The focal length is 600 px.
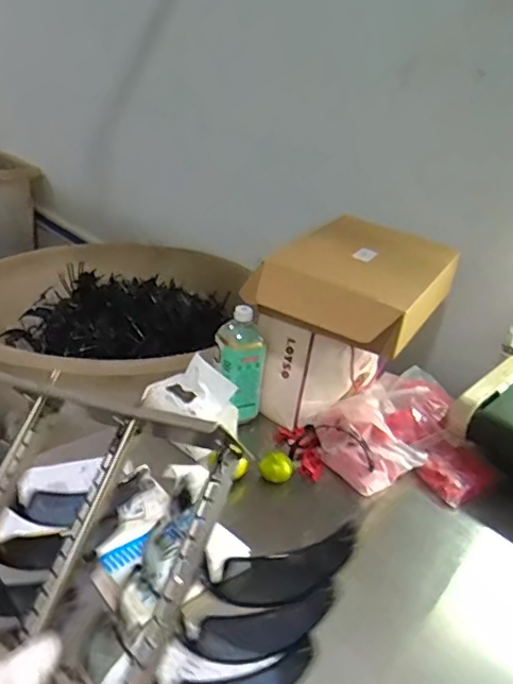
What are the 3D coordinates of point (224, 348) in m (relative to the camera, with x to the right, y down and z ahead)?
(-0.056, 0.012, 1.043)

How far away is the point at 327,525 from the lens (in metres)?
0.905

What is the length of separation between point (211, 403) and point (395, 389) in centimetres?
39.5

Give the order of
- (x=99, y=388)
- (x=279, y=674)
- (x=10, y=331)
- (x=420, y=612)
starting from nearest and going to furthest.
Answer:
(x=279, y=674) → (x=420, y=612) → (x=99, y=388) → (x=10, y=331)

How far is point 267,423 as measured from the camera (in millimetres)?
1120

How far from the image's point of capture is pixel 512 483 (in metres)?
1.001

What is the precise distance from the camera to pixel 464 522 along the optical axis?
3.102ft

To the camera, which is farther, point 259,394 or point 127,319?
point 127,319

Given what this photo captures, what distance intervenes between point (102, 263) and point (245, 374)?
3.627ft

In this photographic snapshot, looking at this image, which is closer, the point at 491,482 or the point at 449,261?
the point at 491,482

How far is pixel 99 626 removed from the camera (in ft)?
1.353

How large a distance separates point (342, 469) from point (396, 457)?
0.316 feet

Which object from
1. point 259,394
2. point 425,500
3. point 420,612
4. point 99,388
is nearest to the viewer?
point 420,612

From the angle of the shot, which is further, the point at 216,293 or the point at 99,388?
the point at 216,293

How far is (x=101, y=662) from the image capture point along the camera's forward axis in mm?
386

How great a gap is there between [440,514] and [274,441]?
12.17 inches

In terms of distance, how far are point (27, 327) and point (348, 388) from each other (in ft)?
3.543

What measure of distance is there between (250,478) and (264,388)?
181 millimetres

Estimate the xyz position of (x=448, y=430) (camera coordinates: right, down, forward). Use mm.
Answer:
(357, 165, 1113)

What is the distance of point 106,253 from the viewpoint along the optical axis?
197.3 centimetres

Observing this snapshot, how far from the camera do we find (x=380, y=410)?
1.114 m

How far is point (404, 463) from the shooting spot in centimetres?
101.2

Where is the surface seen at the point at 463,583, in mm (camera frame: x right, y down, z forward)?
(359, 420, 1028)
